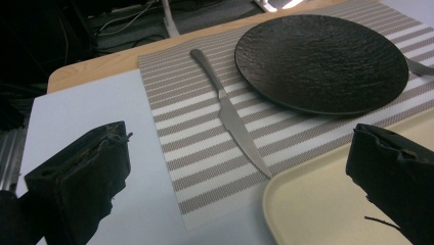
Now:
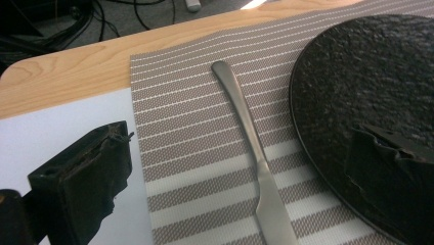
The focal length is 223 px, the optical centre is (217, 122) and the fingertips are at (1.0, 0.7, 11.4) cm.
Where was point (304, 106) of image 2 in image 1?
[244, 63]
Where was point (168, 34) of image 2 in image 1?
[162, 44]
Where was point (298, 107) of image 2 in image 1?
[241, 63]
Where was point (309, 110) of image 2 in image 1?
[248, 65]
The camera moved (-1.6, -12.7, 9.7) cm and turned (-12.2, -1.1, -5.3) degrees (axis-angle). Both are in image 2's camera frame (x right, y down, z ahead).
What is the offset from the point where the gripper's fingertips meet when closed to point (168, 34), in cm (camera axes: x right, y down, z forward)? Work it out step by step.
In image 1: (162, 44)
Lens distortion: small
Without the rotation = (162, 44) rotated by (12.2, 1.1, 5.3) degrees = (171, -19)
Disparity in y = -19 - 34 = -53 px
Pixels from centre = -19 - 122 = -141 px
Depth = (focal length * move down - pixels from centre * move ahead) / disparity = (223 * (-12.7) - (-141) * 9.7) / (-53) = (-2832.1 - (-1367.7)) / (-53) = -1464.4 / (-53) = 27.6 cm
Right of the camera: about -6.1 cm
Down from the camera: about -11.0 cm
Offset = (right, down, depth) - fingertips = (-6.1, -11.0, 27.6) - (1.0, 0.7, 11.4) = (-7.1, -11.7, 16.2) cm
Would closing now pinch that exact spot? no
